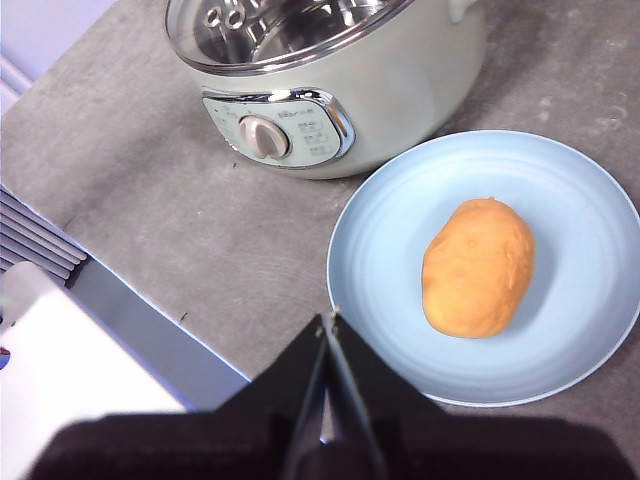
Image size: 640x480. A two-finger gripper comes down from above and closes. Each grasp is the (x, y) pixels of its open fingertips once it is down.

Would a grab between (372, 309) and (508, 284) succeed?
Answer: No

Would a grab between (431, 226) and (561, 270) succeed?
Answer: Yes

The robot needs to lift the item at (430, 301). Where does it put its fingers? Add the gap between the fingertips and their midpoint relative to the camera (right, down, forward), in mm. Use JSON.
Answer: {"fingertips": [[418, 250], [544, 299]], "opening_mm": 83, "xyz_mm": [94, 22, 285]}

